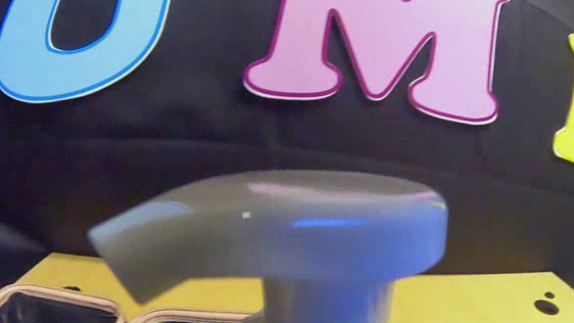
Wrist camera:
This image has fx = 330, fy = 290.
Q: So how far away from us is the spot at pixel (313, 21) in this picture? I need it in m.
A: 0.390 meters
Q: Depth to the spot at pixel (230, 321), please. I need it in m.
A: 0.348 meters
Q: Measure how far the spot at pixel (236, 79) and the spot at pixel (548, 209) are from each other. I need it in m.
A: 0.604 meters
Q: How far into the scene is the spot at pixel (349, 130), counting from the camera? I need it in m.
A: 0.431 meters
Q: Out of the spot at pixel (236, 79) and the spot at pixel (504, 221), which one is the farther away?
A: the spot at pixel (504, 221)
Q: What distance separates the spot at pixel (73, 277) from the camera? I need it in m.
A: 0.451 meters
Q: Checking: how far is the spot at pixel (548, 209) from my camera right now? I need it in m.
A: 0.479 meters
